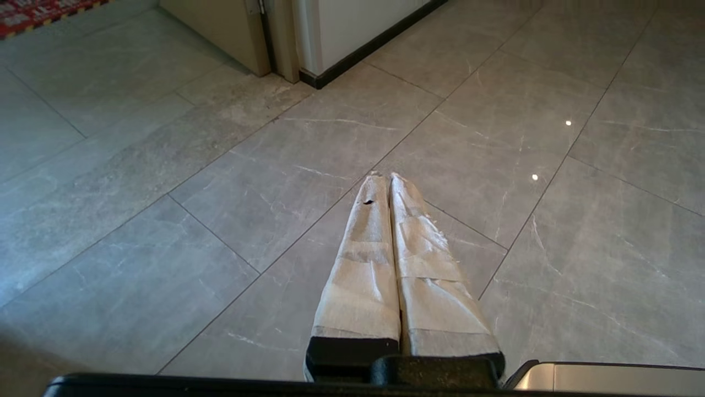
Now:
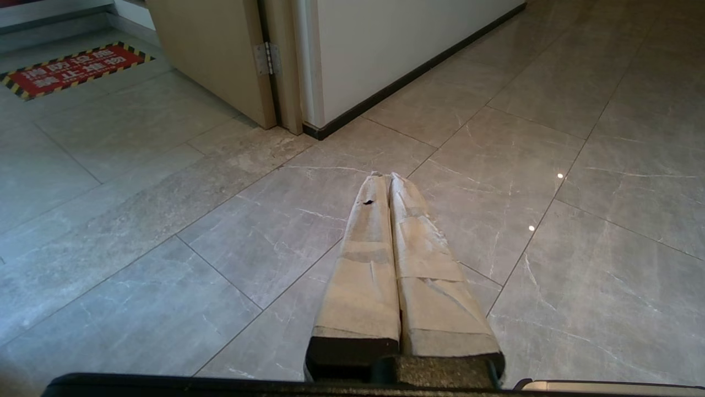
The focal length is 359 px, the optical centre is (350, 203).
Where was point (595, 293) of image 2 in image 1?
[603, 257]
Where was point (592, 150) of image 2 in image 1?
[612, 101]
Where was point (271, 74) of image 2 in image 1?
[262, 13]
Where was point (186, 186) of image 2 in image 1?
[176, 141]
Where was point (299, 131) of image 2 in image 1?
[296, 79]
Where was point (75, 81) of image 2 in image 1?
[47, 19]
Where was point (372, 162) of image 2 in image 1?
[374, 114]
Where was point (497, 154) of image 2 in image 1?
[508, 105]
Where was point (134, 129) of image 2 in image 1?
[117, 76]
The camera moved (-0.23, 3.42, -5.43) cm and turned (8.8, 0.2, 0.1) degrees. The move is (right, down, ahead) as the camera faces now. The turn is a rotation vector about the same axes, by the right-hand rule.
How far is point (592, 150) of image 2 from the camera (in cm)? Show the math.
Match in image 1: (612, 101)
Lens distortion: small
With the camera's turn undone = (612, 101) rotated by (-8.8, -0.2, -0.1) degrees = (602, 158)
Parallax in x = 602 - 592 = 10 px
Pixels from centre = 602 - 350 = 252 px
Depth = (focal length * move right - pixels from centre * move ahead) / parallax = (359 * (-0.23) - 252 * (-5.43)) / 10 = (-82.57 - (-1368.36)) / 10 = 1285.79 / 10 = 128.6 cm
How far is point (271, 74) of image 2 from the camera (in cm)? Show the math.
Match in image 1: (262, 13)
Lens distortion: small
With the camera's turn undone = (262, 13) rotated by (-8.8, -0.2, -0.1) degrees = (266, 79)
Parallax in x = 266 - 271 = -5 px, too small to triangulate
Depth by eye ~ 124.7 cm
